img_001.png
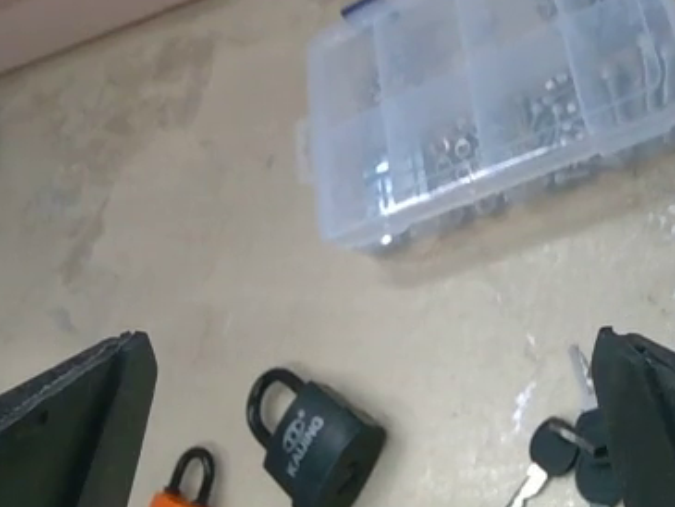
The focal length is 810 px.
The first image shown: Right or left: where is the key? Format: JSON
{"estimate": "right"}

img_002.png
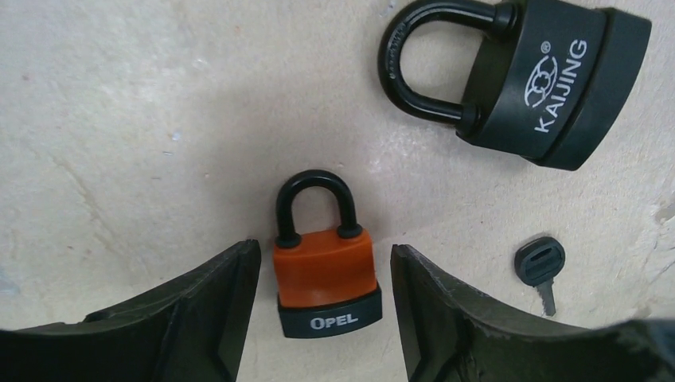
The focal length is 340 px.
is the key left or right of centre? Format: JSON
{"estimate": "right"}

